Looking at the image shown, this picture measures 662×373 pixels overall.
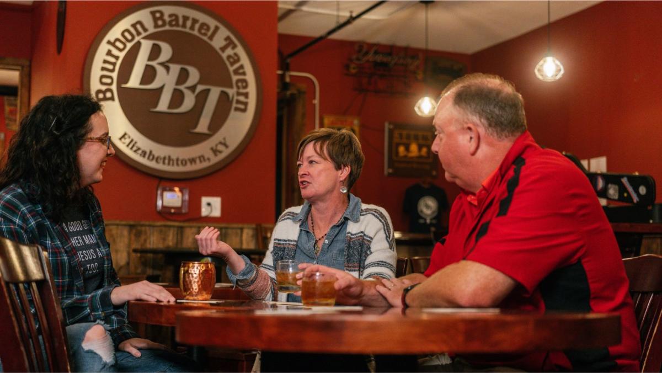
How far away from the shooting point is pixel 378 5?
6773 mm

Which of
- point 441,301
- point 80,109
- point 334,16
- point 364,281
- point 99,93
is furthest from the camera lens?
point 334,16

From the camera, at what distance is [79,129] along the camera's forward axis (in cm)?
214

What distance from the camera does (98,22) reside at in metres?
4.35

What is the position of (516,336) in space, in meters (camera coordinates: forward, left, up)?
(1.05, -0.29, -0.23)

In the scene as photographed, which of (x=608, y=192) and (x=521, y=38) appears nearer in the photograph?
(x=608, y=192)

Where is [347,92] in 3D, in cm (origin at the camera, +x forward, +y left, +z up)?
(838, -21, 115)

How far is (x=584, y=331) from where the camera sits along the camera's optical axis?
1117 mm

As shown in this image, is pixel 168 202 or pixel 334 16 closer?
pixel 168 202

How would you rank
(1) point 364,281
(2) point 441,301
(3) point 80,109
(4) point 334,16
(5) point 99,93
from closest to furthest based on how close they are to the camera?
(2) point 441,301 → (1) point 364,281 → (3) point 80,109 → (5) point 99,93 → (4) point 334,16

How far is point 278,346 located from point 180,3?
3879 mm

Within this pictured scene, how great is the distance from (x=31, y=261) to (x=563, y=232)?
1.11 meters

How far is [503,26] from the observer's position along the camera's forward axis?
306 inches

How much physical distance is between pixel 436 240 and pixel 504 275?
17.3 feet

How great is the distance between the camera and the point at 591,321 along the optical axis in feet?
3.70

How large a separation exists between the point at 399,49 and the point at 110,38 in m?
4.93

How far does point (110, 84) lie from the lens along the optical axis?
4.31 meters

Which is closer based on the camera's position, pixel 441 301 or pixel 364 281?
pixel 441 301

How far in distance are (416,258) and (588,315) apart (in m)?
1.60

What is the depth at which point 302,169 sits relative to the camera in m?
2.48

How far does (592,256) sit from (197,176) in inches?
133

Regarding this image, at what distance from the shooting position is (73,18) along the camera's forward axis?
14.1 feet

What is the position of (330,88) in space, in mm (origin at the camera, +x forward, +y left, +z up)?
(8273, 10, 1188)
